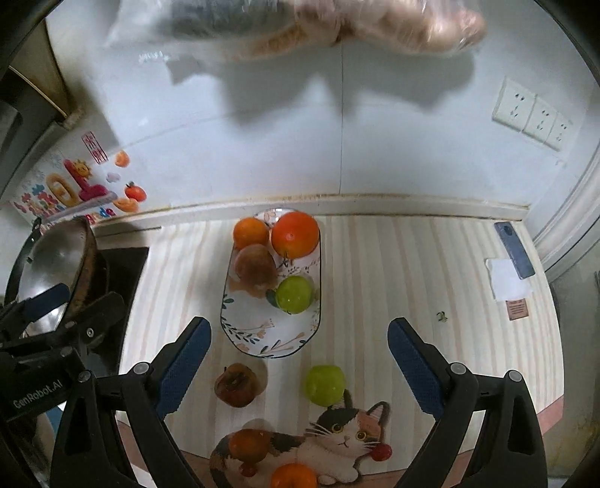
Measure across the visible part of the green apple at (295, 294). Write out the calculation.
Physical size ≈ 5.4 cm
Edges: (285, 279), (306, 309)
Size in pixels = √((306 − 285)² + (309 − 279)²) = 37 px
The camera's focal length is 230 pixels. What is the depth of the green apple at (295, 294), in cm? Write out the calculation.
Depth = focal length × physical size ÷ size in pixels = 230 × 5.4 ÷ 37 = 33.6 cm
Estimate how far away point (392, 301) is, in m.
0.359
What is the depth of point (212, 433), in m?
0.266
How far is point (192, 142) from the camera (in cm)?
32.4
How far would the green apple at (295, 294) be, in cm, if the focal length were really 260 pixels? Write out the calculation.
Depth = focal length × physical size ÷ size in pixels = 260 × 5.4 ÷ 37 = 37.9 cm
